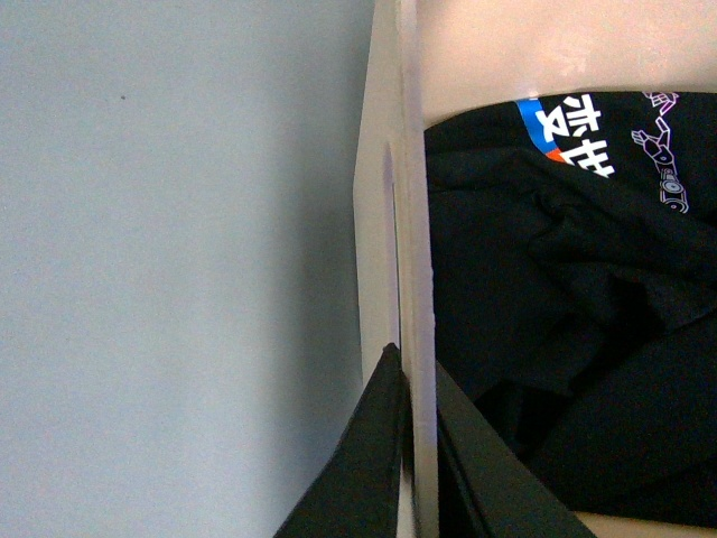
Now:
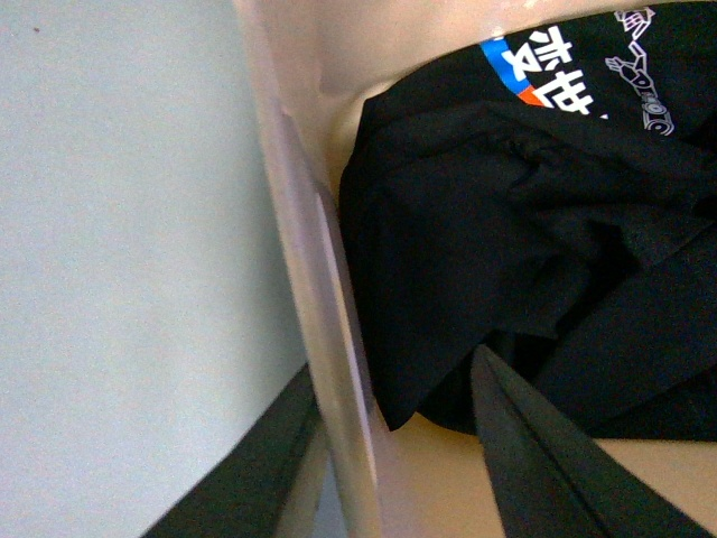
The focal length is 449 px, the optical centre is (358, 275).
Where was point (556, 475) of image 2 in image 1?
on the gripper
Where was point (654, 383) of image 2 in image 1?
[668, 458]
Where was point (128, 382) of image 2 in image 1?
[173, 417]
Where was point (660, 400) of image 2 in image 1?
[673, 474]
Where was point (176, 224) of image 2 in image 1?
[232, 275]
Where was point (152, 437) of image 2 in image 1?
[190, 471]
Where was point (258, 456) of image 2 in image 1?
on the gripper
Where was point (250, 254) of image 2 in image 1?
[296, 307]
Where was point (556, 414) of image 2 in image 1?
on the gripper
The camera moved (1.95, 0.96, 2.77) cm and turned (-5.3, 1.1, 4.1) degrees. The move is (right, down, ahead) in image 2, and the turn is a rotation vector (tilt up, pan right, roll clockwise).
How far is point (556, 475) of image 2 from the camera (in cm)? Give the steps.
Match in image 1: it moves with the camera, so can't triangulate
Depth ≈ 6.7 cm
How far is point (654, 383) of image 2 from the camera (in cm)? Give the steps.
Match in image 1: (668, 458)
Lens distortion: small
With the camera's turn undone = (668, 458) rotated by (5.3, -1.1, -4.1) degrees = (657, 388)
Shift in y = 388 - 383 = 5 px, too small to triangulate
Depth ≈ 21.8 cm
